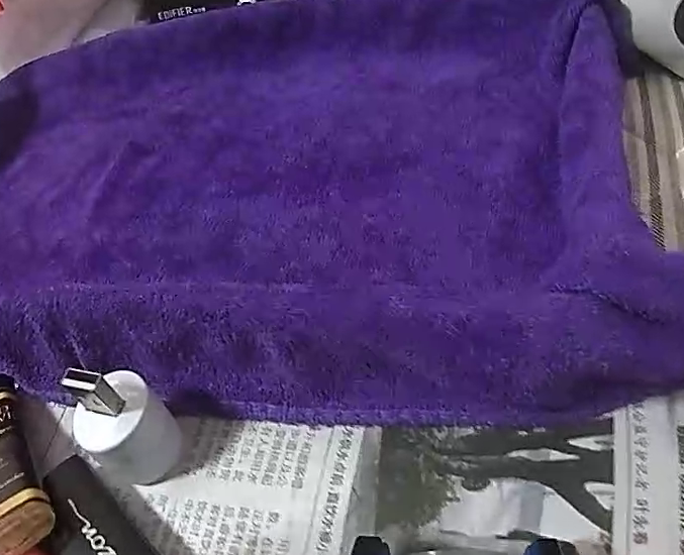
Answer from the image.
how far away is pixel (x=588, y=516) from pixel (x=302, y=270)
Options: 20.3 cm | 10.9 cm
Answer: 10.9 cm
Pixel (x=155, y=184) and pixel (x=302, y=270): which of them is farther from the lens?
Options: pixel (x=155, y=184) | pixel (x=302, y=270)
Answer: pixel (x=155, y=184)
Could you estimate how far pixel (x=588, y=516) is from the camera?
Options: 22.3 cm | 11.8 cm
Answer: 11.8 cm
